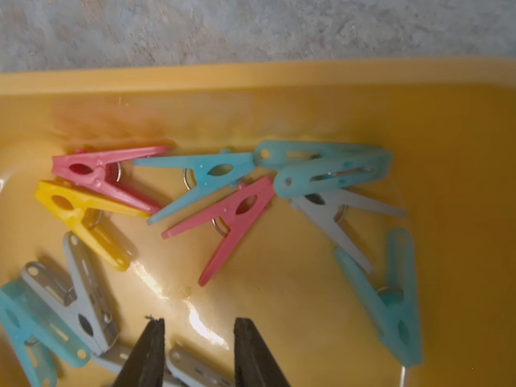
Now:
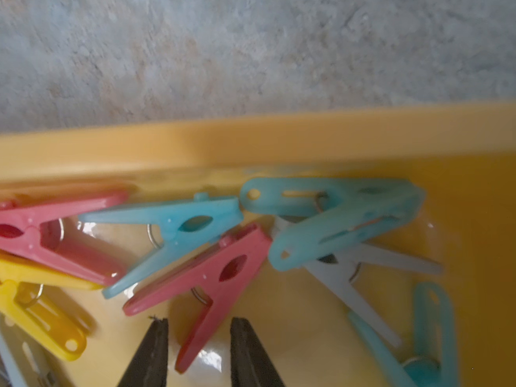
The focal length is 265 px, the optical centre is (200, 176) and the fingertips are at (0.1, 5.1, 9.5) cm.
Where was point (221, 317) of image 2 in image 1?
[235, 244]
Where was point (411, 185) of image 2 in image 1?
[383, 149]
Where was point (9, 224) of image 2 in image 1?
[83, 163]
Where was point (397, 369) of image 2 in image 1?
[372, 294]
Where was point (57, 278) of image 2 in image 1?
[115, 206]
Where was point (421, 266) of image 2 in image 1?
[389, 211]
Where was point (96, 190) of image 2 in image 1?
[147, 144]
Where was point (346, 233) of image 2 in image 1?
[331, 177]
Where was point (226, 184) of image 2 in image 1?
[244, 145]
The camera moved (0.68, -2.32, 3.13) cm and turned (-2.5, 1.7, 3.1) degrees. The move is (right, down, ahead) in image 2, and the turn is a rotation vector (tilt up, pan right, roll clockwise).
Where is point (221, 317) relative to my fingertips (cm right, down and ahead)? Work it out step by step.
Match in image 1: (235, 244)
Lens distortion: small
Corrected for the turn = (235, 244) rotated by (2.5, -1.7, -3.1) degrees = (230, 230)
Shift in y = 230 - 317 = -87 px
Pixels from centre = 230 - 176 = 54 px
Depth = (focal length * move down - pixels from centre * move ahead) / shift = (265 * (-2.32) - 54 * 3.13) / (-87) = (-614.8 - 169.02) / (-87) = -783.82 / (-87) = 9.0 cm
Right of the camera ≈ 0.7 cm
Down from the camera ≈ 4.5 cm
From the fingertips = (right, down, depth) - fingertips = (0.7, 4.5, 9.0) - (0.1, 5.1, 9.5) = (0.6, -0.6, -0.5) cm
Is that point where the fingertips would close? yes
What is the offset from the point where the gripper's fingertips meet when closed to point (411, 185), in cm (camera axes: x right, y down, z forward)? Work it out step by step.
Match in image 1: (383, 149)
Lens distortion: small
Corrected for the turn = (383, 149) rotated by (2.5, -1.7, -3.1) degrees = (371, 128)
Shift in y = 128 - 185 = -57 px
Pixels from centre = 128 - 176 = -48 px
Depth = (focal length * move down - pixels from centre * move ahead) / shift = (265 * (-2.32) - (-48) * 3.13) / (-57) = (-614.8 - (-150.24)) / (-57) = -464.56 / (-57) = 8.2 cm
Right of the camera = (x - centre x) * depth / focal length = (411 - 200) * 8.2 / 265 = 6.5 cm
Down from the camera = (y - centre y) * depth / focal length = (185 - 176) * 8.2 / 265 = 0.3 cm
From the fingertips = (right, down, depth) - fingertips = (6.5, 0.3, 8.2) - (0.1, 5.1, 9.5) = (6.4, -4.8, -1.3) cm
Is that point where the fingertips would close? no
